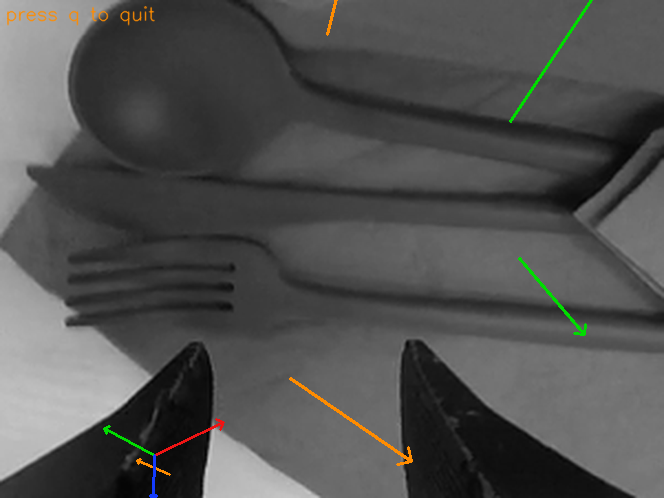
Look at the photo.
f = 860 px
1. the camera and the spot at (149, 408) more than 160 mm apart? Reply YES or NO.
NO.
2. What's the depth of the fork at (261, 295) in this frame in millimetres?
191 mm.
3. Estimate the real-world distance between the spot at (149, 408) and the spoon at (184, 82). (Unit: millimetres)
84 mm.
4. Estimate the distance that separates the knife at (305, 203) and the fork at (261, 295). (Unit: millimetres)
23 mm.
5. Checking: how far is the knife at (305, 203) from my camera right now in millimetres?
187 mm.
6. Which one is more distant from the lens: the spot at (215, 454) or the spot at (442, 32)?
The spot at (215, 454).
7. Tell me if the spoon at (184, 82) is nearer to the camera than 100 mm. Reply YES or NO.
NO.
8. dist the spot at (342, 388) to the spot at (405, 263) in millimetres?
32 mm.
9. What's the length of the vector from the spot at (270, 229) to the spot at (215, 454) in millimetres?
59 mm.
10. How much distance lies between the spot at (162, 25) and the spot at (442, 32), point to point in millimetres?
55 mm.
